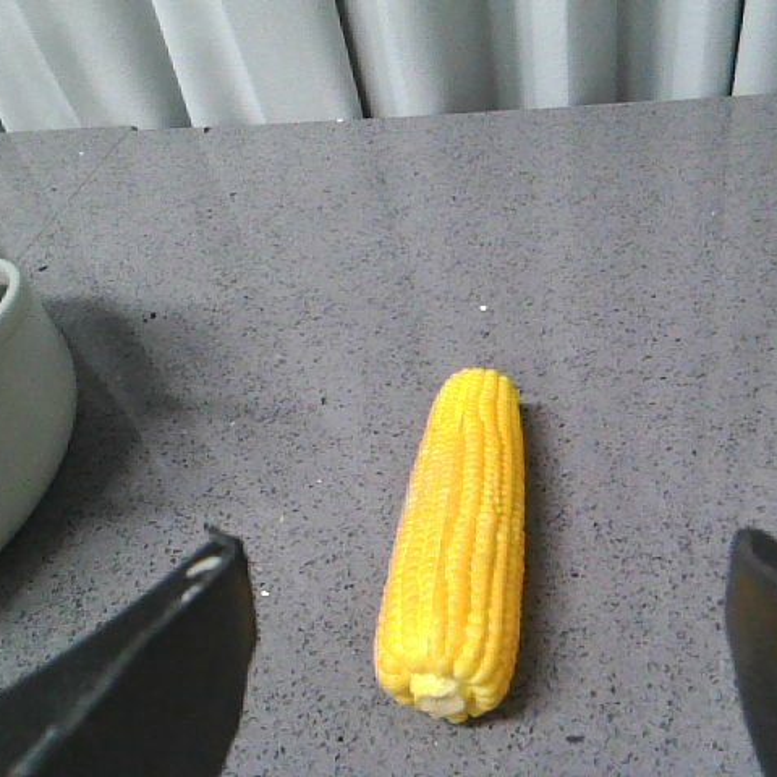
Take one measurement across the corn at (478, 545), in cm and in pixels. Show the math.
Physical size ≈ 4.9 cm
Edge pixels: (396, 534), (523, 552)
Size in pixels = √((523 - 396)² + (552 - 534)²) = 128 px
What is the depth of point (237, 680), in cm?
9.8
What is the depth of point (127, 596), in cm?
34.9
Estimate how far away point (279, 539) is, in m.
0.362
